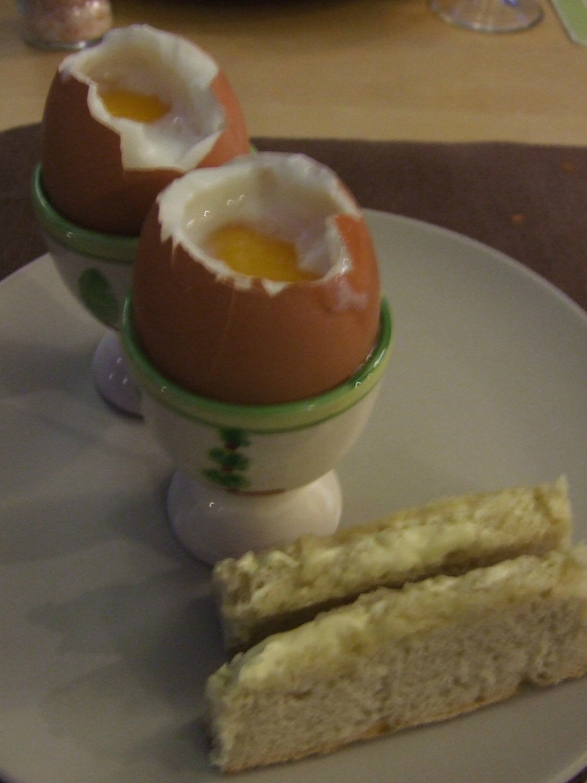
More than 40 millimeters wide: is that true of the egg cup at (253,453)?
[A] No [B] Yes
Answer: [B] Yes
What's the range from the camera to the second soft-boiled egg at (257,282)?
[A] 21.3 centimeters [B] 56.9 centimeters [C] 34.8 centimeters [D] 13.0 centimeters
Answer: [A] 21.3 centimeters
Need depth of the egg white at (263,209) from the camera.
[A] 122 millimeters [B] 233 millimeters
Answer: [B] 233 millimeters
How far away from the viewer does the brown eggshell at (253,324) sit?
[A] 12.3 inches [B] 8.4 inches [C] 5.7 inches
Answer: [B] 8.4 inches
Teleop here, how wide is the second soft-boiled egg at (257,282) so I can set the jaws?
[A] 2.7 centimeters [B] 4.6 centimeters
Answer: [B] 4.6 centimeters
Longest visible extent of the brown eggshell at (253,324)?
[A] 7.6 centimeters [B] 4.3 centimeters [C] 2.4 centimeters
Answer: [B] 4.3 centimeters
